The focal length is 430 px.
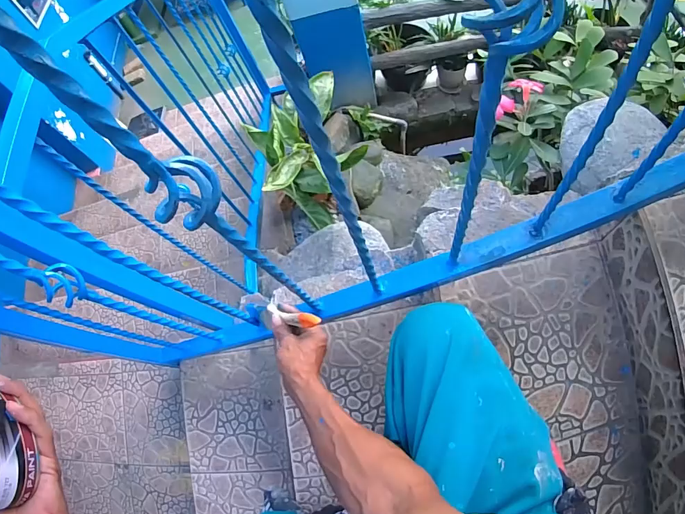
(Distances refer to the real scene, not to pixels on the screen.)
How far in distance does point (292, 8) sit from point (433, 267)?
1.624 meters

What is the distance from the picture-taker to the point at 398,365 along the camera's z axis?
0.536m

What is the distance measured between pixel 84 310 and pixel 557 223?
65.11 inches

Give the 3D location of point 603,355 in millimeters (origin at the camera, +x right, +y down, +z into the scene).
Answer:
(431, 163, 595)

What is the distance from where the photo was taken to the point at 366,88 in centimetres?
220.8

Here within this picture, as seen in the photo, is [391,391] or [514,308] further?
[514,308]

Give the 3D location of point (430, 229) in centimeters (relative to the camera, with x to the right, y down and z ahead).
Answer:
(14.8, -4.6, 71.1)

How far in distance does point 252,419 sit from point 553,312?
2.316 ft

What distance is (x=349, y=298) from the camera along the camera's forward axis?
2.264 ft

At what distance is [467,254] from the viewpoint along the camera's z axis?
1.896ft

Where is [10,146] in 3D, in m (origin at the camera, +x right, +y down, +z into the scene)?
(-0.387, -0.127, 0.377)

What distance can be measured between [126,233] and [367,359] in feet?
4.773

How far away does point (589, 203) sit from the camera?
48.4 cm

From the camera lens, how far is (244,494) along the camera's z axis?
905 mm

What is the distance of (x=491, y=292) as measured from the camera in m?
0.663

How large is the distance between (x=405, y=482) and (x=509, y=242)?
333 millimetres

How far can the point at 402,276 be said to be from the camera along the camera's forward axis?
62.8cm

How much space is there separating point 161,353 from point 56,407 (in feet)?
2.416

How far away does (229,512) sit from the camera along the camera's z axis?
2.931 ft
